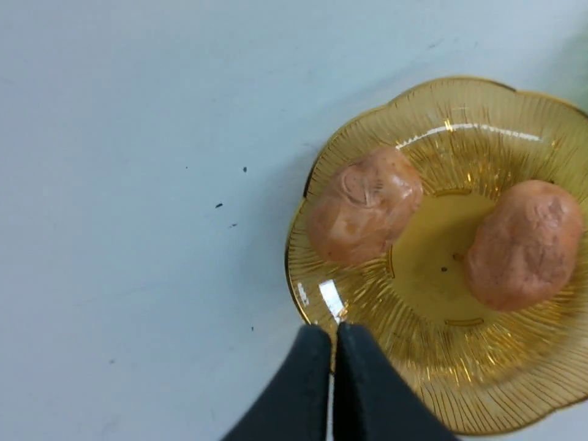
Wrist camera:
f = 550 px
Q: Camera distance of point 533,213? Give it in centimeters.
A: 32.7 cm
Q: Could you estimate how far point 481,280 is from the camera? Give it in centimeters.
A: 34.7 cm
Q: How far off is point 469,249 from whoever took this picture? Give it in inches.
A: 14.3 in
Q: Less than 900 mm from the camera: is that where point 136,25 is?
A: yes
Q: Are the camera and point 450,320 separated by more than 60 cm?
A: no
